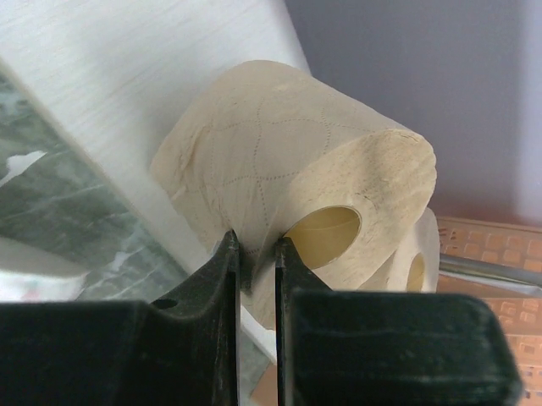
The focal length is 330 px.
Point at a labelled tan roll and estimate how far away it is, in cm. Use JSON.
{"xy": [273, 154], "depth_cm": 12.7}
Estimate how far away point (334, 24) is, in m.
0.356
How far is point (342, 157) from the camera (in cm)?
12.5
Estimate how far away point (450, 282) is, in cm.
36.5
